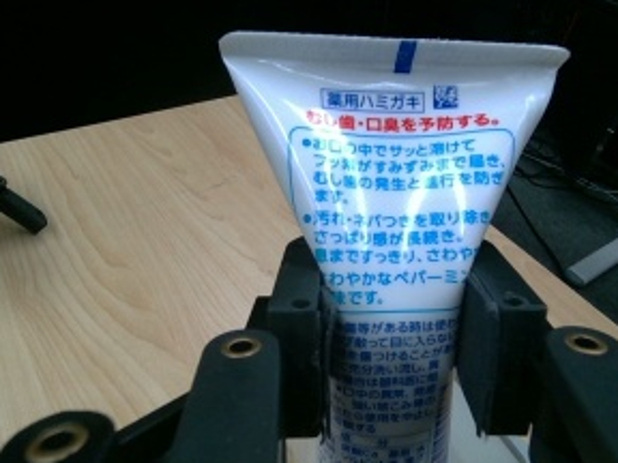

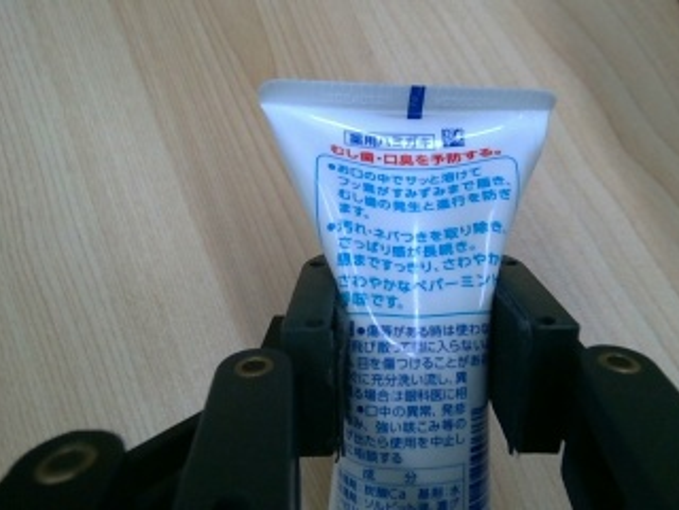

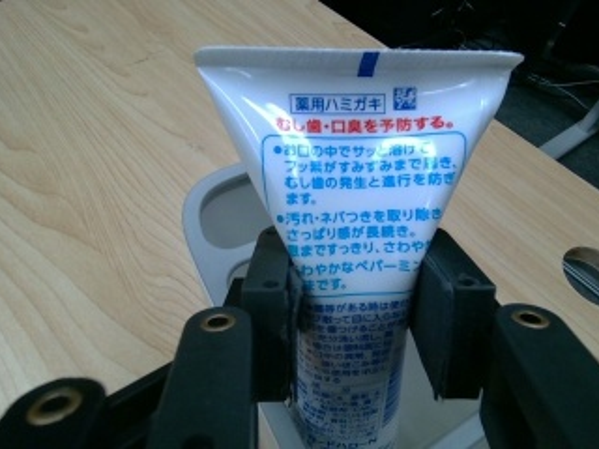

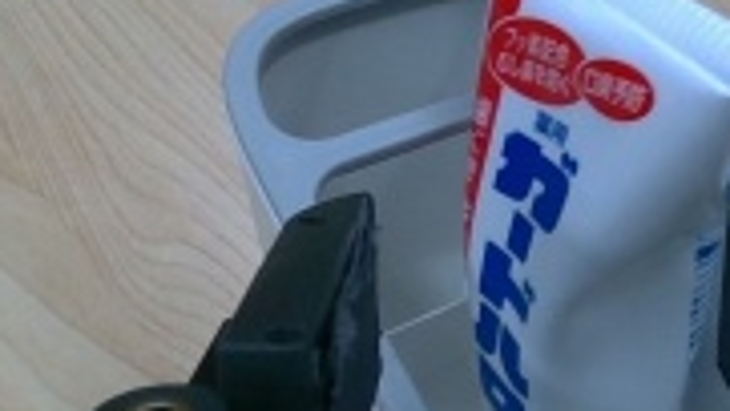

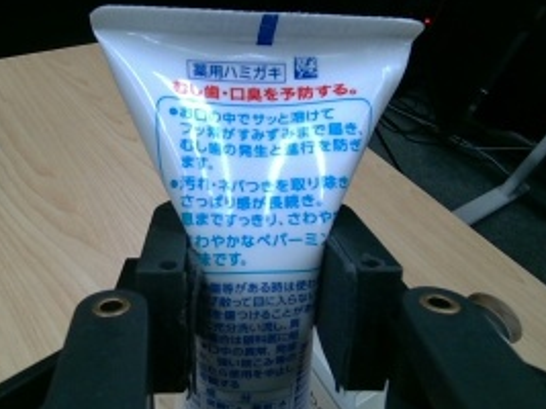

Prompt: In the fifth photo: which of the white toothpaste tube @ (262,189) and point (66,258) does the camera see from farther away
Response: Between the white toothpaste tube @ (262,189) and point (66,258), the greater distance from the camera belongs to point (66,258).

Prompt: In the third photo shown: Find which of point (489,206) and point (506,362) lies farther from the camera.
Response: Checking point (489,206) against point (506,362), the farther from the camera turns out to be point (489,206).

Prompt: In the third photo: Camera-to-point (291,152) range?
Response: Seen from the camera, point (291,152) lies at a depth of 80 mm.

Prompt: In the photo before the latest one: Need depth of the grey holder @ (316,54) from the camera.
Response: The photo places the grey holder @ (316,54) at a depth of 165 mm.

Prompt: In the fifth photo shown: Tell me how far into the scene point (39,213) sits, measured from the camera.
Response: The distance from the camera to point (39,213) is 361 mm.

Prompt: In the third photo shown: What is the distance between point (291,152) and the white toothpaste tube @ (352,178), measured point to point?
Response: Straight-line distance, point (291,152) to the white toothpaste tube @ (352,178): 13 mm.

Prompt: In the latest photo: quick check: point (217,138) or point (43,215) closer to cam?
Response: Comparing point (217,138) with point (43,215), the nearer to the camera is point (217,138).

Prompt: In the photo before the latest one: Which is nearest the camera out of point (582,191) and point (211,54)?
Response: Of point (582,191) and point (211,54), the shallower in depth is point (582,191).

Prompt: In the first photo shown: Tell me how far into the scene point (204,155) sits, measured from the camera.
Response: Point (204,155) appears at a camera distance of 529 mm.

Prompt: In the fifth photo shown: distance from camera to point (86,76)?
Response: Point (86,76) lies at roughly 515 mm from the camera.

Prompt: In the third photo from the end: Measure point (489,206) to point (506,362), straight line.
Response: The vector from point (489,206) to point (506,362) has a length of 275 mm.

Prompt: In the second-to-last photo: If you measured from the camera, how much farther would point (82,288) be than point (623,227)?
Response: Along the optical axis, point (82,288) is offset behind point (623,227) by 168 mm.

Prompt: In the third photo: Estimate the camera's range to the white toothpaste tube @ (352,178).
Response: Relative to the camera, the white toothpaste tube @ (352,178) sits at a depth of 81 mm.

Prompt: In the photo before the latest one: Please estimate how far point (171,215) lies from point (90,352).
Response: The straight-line distance between point (171,215) and point (90,352) is 48 mm.

